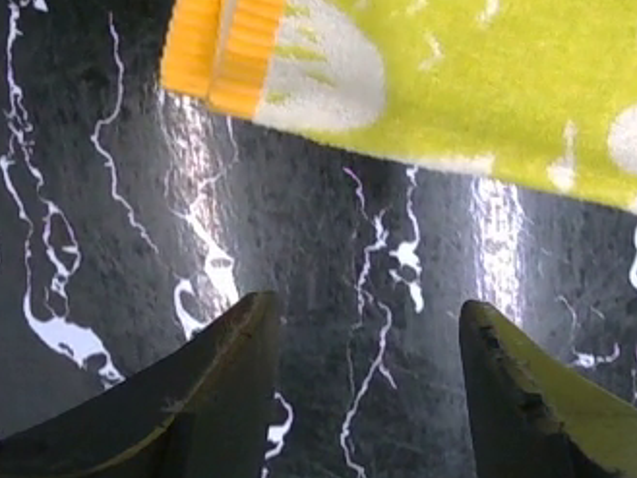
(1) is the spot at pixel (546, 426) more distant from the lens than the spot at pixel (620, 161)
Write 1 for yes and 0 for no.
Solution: 0
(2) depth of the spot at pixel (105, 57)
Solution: Approximately 25.3 cm
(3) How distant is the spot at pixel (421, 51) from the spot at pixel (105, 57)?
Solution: Approximately 10.5 cm
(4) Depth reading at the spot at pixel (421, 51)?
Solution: Approximately 22.8 cm
